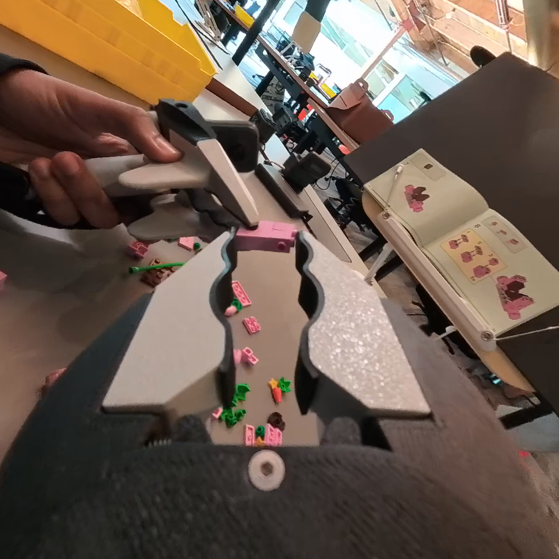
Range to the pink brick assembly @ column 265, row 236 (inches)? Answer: 5.5in
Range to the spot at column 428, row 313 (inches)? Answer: 82.3in
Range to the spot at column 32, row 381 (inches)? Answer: 6.6in
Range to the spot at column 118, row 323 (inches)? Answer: 3.2in
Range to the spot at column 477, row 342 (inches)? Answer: 14.5in
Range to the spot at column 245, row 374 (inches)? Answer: 10.8in
